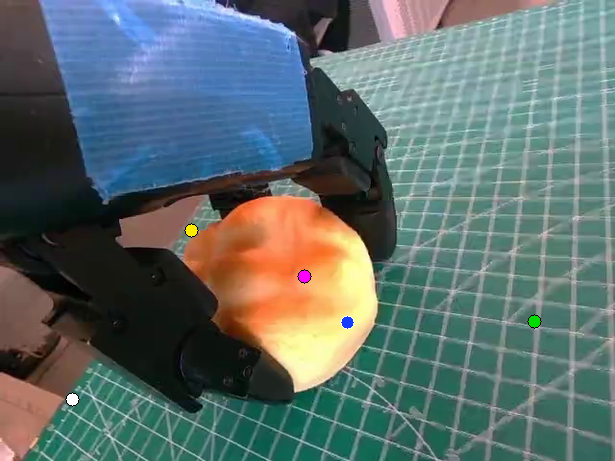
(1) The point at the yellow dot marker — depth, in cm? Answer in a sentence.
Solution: From the lens, the point at the yellow dot marker is about 24 cm away.
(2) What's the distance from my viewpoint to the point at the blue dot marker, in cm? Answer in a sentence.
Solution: The range from the camera to the point at the blue dot marker is 12 cm.
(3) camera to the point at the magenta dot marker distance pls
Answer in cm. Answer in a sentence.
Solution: In camera coordinates, the point at the magenta dot marker has a depth of 12 cm.
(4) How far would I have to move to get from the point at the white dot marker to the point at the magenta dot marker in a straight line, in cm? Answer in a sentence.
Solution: Going straight from the point at the white dot marker to the point at the magenta dot marker covers 16 cm.
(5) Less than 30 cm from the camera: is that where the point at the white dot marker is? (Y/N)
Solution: Y
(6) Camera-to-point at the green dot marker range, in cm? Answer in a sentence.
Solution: The point at the green dot marker is at a depth of 12 cm.
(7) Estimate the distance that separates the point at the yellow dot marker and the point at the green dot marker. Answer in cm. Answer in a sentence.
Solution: The Euclidean distance from the point at the yellow dot marker to the point at the green dot marker measures 19 cm.
